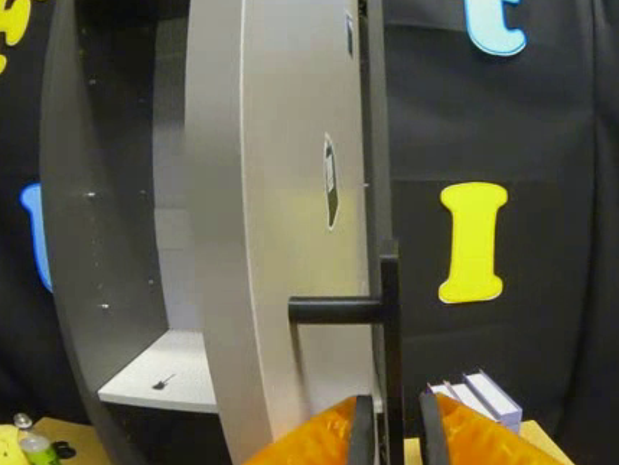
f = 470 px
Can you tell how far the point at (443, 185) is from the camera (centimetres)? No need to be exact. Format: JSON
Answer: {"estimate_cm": 102}
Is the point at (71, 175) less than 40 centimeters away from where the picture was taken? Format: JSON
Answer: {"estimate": false}
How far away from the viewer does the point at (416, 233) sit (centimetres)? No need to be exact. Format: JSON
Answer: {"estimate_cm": 103}
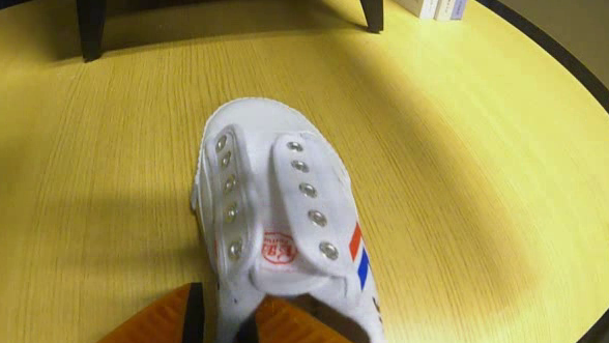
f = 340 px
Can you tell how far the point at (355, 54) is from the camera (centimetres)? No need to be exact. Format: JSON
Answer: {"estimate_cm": 35}
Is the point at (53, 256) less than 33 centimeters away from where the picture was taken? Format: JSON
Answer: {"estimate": true}
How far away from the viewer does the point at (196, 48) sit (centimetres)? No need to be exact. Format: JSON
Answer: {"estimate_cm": 32}
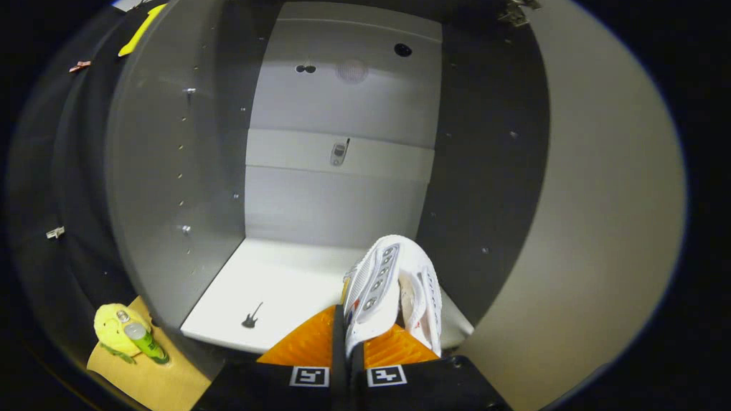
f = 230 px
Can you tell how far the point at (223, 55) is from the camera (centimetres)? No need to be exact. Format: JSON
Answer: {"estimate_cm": 19}
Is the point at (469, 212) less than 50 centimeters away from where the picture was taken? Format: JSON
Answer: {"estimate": true}
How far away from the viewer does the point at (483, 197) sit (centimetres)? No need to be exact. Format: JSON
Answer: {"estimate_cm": 28}
